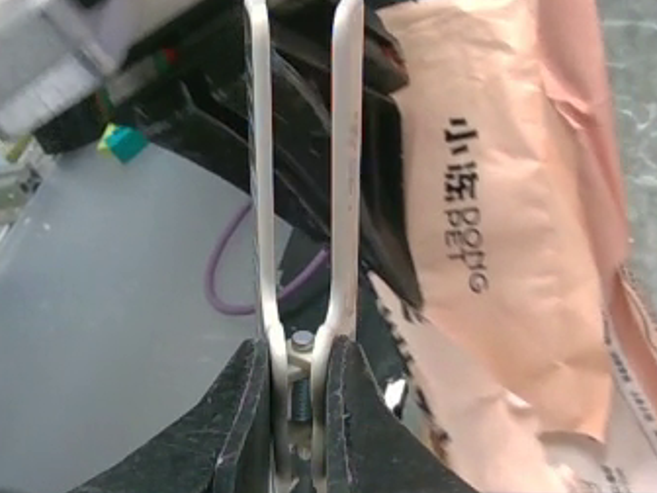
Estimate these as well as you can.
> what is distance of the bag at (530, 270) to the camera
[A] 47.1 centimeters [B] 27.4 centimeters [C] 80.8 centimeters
B
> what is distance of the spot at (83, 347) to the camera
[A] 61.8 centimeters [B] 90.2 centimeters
A
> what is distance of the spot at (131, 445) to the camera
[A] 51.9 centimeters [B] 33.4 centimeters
A
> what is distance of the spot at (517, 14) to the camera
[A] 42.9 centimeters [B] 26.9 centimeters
B
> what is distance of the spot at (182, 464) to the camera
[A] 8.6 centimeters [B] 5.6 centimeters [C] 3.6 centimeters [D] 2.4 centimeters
A
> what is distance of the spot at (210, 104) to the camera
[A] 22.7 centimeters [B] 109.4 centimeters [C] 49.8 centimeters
A
